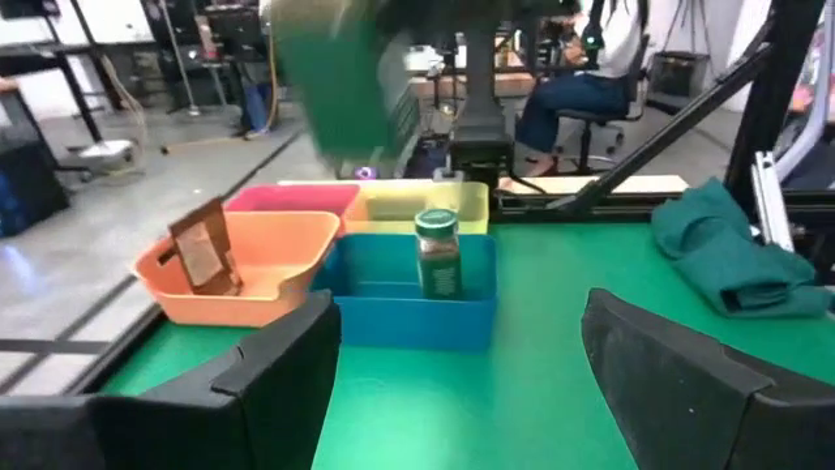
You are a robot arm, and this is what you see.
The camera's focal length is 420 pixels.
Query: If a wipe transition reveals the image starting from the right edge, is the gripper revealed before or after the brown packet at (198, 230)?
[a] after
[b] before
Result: b
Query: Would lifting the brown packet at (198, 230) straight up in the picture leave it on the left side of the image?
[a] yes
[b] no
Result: a
